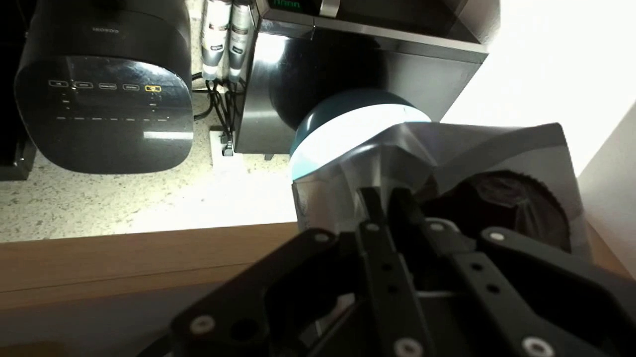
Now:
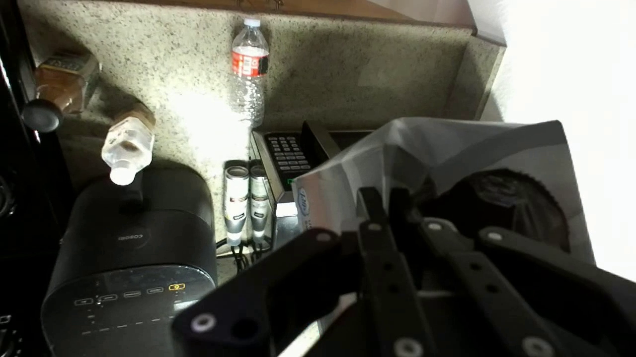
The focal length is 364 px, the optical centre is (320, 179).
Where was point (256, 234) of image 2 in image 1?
[232, 72]
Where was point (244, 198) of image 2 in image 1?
[224, 28]
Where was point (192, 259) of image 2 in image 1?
[169, 64]
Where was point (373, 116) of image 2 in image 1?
out of view
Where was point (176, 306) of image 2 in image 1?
[150, 110]
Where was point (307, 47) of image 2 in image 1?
out of view
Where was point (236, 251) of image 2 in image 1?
[211, 87]
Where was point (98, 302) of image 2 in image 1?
[73, 87]
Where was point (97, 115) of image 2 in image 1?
out of view
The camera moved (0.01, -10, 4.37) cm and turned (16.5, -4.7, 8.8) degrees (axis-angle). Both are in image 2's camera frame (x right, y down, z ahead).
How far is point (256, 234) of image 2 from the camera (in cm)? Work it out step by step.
In image 1: (232, 72)
Lens distortion: small
With the camera's turn undone = (232, 72) rotated by (-16.5, 4.7, -8.8) degrees = (259, 192)
Shift in y = 192 - 234 = -42 px
Pixels from centre = 192 - 179 = 13 px
Depth = (focal length · move down - pixels from centre · move ahead) / shift = (364 · (-10) - 13 · 4.37) / (-42) = (-3640 - 56.81) / (-42) = -3696.81 / (-42) = 88.0 cm
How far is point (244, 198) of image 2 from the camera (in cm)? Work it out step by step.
In image 1: (224, 28)
Lens distortion: small
With the camera's turn undone = (224, 28) rotated by (-16.5, 4.7, -8.8) degrees = (248, 154)
Shift in y = 154 - 198 = -44 px
Pixels from centre = 154 - 179 = -25 px
Depth = (focal length · move down - pixels from centre · move ahead) / shift = (364 · (-10) - (-25) · 4.37) / (-44) = (-3640 - (-109.25)) / (-44) = -3530.75 / (-44) = 80.2 cm
